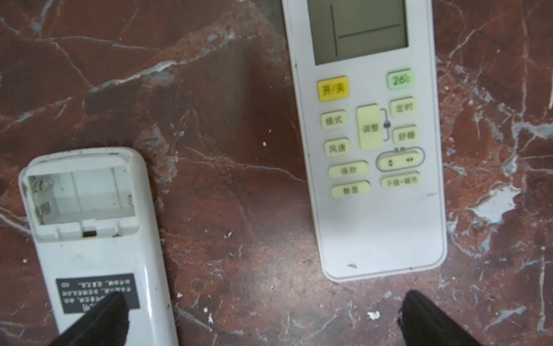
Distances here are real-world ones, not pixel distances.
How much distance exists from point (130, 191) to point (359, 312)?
0.128 meters

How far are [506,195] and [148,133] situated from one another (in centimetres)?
17.2

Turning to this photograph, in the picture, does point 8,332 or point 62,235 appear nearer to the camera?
point 62,235

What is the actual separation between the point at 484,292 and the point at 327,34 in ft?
0.466

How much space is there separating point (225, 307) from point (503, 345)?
0.146 metres

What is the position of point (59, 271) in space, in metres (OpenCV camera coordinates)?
(-0.099, 0.042, 0.128)

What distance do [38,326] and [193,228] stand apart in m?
0.105

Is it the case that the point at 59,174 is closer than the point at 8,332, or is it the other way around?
the point at 59,174

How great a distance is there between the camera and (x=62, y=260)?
126 mm

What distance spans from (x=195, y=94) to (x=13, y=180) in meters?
0.102

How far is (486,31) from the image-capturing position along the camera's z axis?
0.122 meters

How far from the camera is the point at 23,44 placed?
11.9cm

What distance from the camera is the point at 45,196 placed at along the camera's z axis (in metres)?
0.125

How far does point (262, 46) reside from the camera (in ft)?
0.401

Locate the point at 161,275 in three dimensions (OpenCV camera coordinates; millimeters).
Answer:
(-56, 45, 137)

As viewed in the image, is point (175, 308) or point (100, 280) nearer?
point (100, 280)

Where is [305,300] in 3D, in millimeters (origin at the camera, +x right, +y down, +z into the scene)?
(14, 61, 153)

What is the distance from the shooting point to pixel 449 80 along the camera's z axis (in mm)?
127

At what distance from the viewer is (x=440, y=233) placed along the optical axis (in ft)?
0.415

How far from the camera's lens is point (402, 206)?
0.124 metres

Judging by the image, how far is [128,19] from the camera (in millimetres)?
117
